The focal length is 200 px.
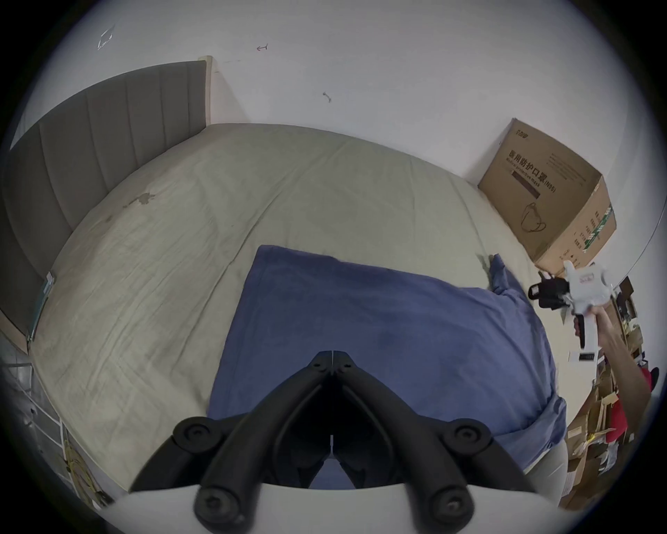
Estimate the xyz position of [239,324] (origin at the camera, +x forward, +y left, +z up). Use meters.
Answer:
(0.199, 0.105, -0.063)

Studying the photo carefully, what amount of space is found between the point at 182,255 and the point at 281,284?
6.27 inches

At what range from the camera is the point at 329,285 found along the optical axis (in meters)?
0.26

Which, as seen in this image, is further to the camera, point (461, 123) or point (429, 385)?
point (461, 123)

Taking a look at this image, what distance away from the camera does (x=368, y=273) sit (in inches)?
11.12

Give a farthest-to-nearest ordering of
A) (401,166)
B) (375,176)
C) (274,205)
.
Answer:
1. (401,166)
2. (375,176)
3. (274,205)

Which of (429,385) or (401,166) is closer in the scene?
(429,385)

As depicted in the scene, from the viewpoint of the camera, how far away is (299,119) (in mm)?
739

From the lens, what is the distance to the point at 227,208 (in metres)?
0.31

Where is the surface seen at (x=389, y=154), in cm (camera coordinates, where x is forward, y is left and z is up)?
(71.7, -23.3, 47.3)

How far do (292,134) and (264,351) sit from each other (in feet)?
2.50

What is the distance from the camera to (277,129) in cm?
67.3

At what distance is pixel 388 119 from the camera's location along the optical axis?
0.71 m

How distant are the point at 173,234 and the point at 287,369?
0.28 metres

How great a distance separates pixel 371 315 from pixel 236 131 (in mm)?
847

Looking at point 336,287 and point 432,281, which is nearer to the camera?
point 336,287

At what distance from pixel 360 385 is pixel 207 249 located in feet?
0.90

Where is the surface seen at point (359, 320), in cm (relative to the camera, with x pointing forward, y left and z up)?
(23.2, -3.1, -6.4)

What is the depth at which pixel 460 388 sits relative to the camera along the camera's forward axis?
194 millimetres

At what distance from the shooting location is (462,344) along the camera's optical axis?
23.8 centimetres

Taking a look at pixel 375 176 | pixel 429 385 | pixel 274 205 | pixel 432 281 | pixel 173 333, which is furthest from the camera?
pixel 375 176

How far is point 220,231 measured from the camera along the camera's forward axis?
10.82 inches
